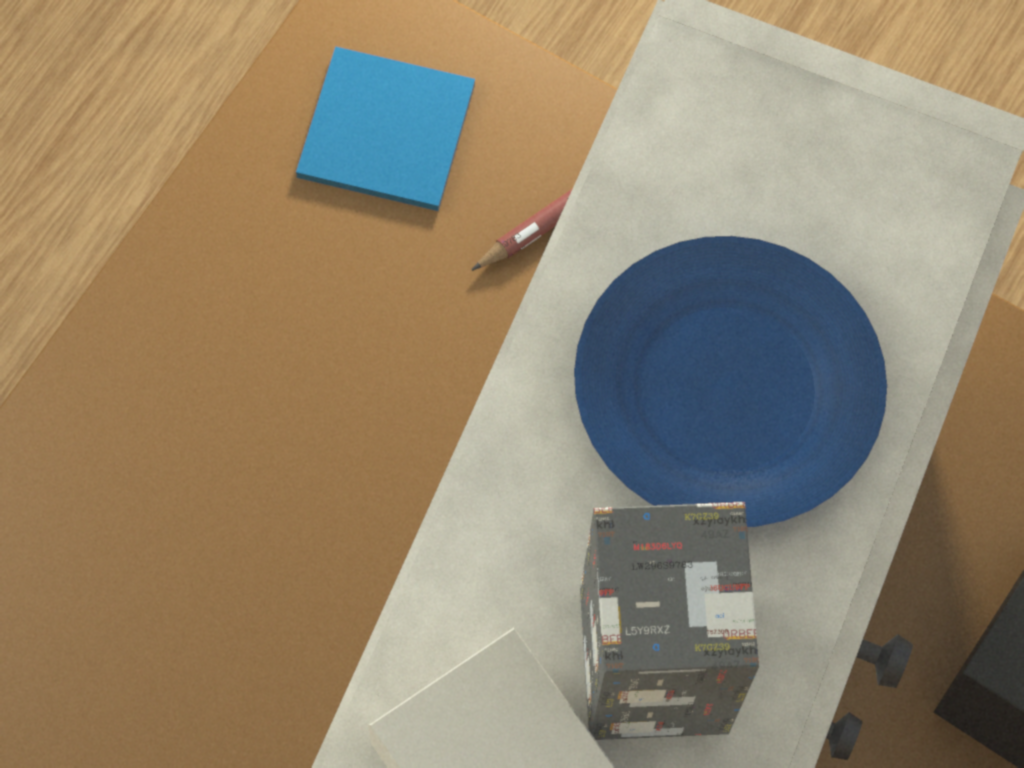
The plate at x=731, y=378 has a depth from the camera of 120 centimeters.
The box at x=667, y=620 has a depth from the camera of 103 centimeters.
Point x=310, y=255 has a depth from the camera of 161 centimeters.
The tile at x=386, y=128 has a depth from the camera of 163 centimeters.
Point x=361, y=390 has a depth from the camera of 157 centimeters.
